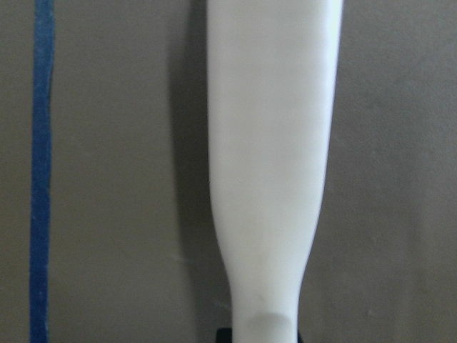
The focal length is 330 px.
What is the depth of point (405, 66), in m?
0.157
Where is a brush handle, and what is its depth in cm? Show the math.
Location: (273, 48)
Opposite edges: (210, 171), (324, 171)
Size in the image = 324 − 210 = 114 px
True size ≈ 4.2 cm
Distance from the camera = focal length × true size / size in the image = 330 × 4.2 / 114 = 12.2 cm
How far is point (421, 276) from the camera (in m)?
0.166
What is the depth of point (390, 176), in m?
0.162
